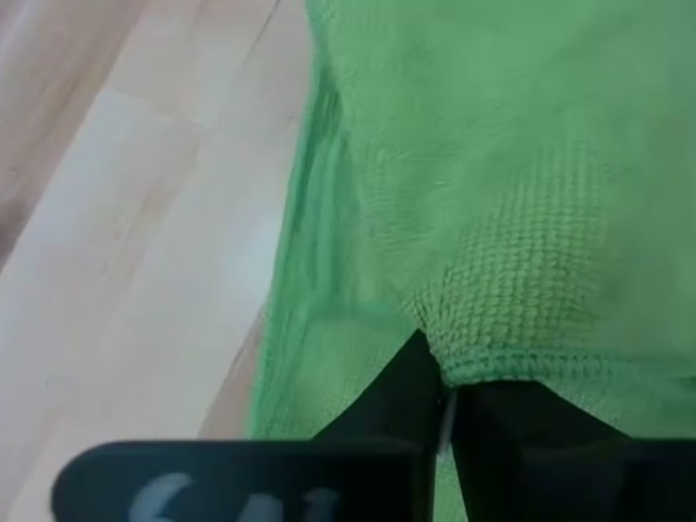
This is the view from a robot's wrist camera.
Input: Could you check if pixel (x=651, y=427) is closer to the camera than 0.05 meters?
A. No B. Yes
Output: A
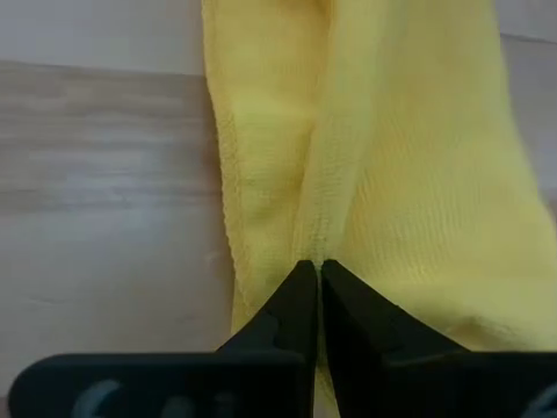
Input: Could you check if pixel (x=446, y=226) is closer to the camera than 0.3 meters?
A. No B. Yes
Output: B
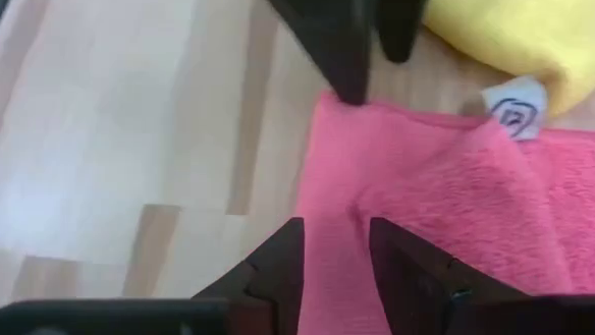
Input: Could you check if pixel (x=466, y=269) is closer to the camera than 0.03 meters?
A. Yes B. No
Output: B
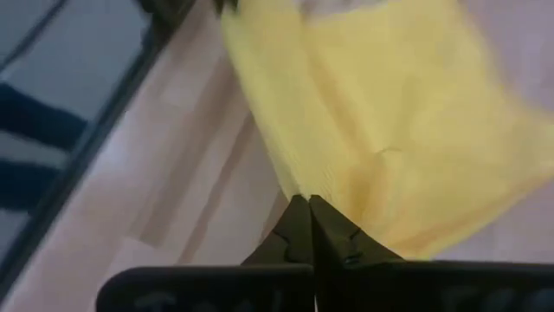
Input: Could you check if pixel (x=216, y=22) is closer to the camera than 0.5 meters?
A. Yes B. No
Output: A
